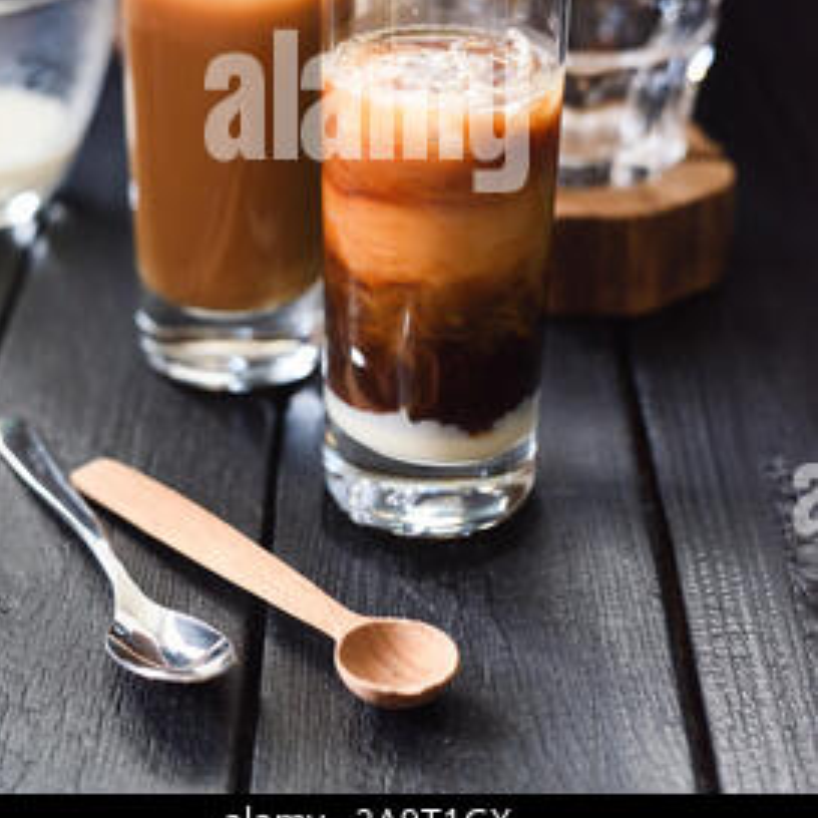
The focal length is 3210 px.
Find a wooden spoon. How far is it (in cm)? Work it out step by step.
Pixel: (281, 584)
Endpoints: (79, 467), (443, 687)
Size in pixels = √((443 − 79)² + (687 − 467)²) = 425 px
True size ≈ 9.8 cm
Depth = focal length × true size ÷ size in pixels = 3210 × 9.8 ÷ 425 = 74.0 cm
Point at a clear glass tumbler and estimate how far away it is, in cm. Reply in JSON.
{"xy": [437, 199], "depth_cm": 75.1}
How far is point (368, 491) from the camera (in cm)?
78.1
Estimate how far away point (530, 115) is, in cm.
75.0
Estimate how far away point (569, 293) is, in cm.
87.8
